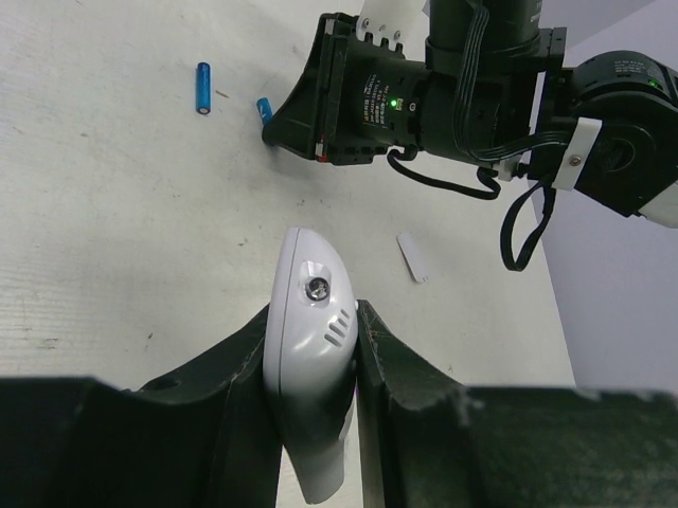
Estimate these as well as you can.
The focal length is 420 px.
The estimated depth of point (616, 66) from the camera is 0.22 metres.
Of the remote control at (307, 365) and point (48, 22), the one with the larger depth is point (48, 22).
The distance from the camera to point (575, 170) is 0.22 metres.
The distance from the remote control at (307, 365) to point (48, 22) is 0.31 metres.
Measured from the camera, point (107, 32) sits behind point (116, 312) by 0.04 metres.
